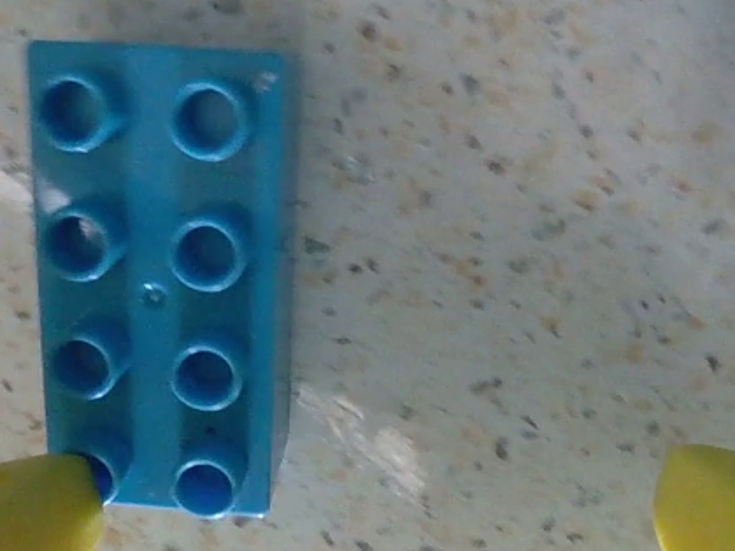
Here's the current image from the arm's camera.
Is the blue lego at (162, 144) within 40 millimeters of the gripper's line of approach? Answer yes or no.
no
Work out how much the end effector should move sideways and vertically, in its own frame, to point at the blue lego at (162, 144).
0.025 meters to the left / 0.045 meters up
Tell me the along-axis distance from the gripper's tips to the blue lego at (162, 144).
0.010 meters
